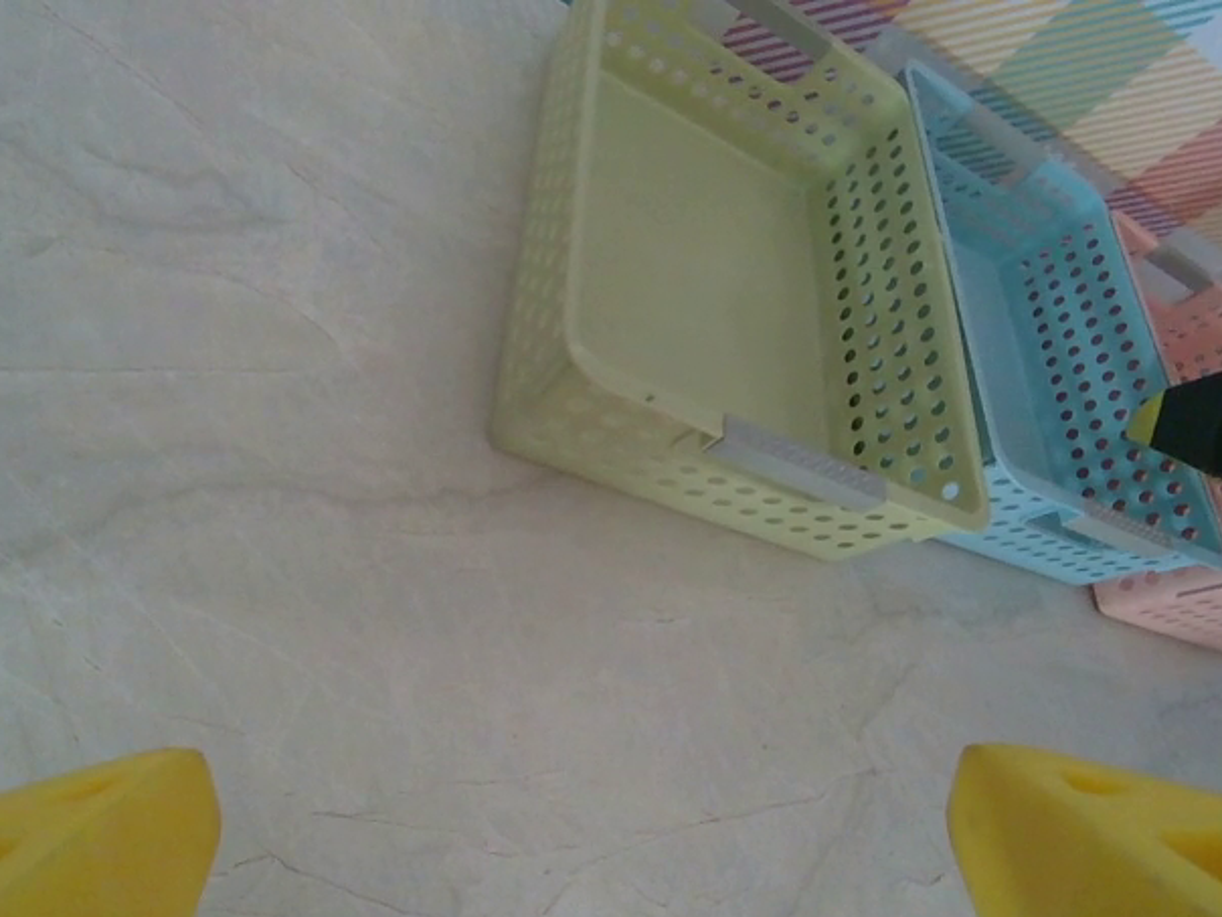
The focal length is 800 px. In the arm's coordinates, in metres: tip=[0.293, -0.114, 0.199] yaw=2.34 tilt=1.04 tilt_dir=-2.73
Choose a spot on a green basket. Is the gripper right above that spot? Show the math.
Green basket: pixel (709, 304)
Going straight down, the gripper lands at: (261, 863)
Offset right in the picture ≈ 0.179 m
Offset up in the picture ≈ 0.273 m
Picture right, in the arm's axes = (cos(yaw), sin(yaw)) = (cos(2.34), sin(2.34)) = (-0.696, 0.718)
Picture up, in the arm's axes = (-sin(yaw), cos(yaw)) = (-0.718, -0.696)
Move = offset right · picture right + offset up · picture up = 0.179 · (-0.696, 0.718) + 0.273 · (-0.718, -0.696) = (-0.321, -0.061) m
Goal = tip + move = (0.293, -0.114) + (-0.321, -0.061) = (-0.028, -0.175) m
Distance to move = √((-0.321)² + (-0.061)²) = 0.327 m
Lined up (within 0.02 m)? 0.327 ≥ 0.02, so no
